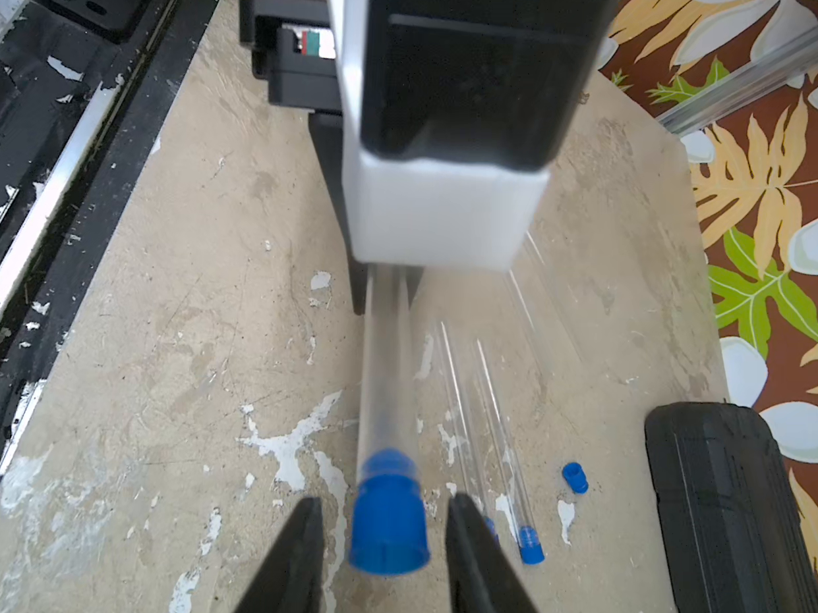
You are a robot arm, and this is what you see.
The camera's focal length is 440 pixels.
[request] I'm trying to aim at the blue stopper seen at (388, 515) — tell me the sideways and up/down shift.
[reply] Right 0 mm, then up 4 mm
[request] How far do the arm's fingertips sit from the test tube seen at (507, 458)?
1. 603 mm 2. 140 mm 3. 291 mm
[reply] 3. 291 mm
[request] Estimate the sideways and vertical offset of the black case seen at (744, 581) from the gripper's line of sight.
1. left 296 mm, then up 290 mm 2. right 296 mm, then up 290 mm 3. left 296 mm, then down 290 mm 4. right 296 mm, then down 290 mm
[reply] 4. right 296 mm, then down 290 mm
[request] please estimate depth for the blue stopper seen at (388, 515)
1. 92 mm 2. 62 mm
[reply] 1. 92 mm
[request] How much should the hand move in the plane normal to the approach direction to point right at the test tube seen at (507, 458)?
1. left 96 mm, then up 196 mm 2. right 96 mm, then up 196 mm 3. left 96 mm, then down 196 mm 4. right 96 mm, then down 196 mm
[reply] 4. right 96 mm, then down 196 mm
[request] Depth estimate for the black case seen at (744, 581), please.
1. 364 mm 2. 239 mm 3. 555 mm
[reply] 1. 364 mm
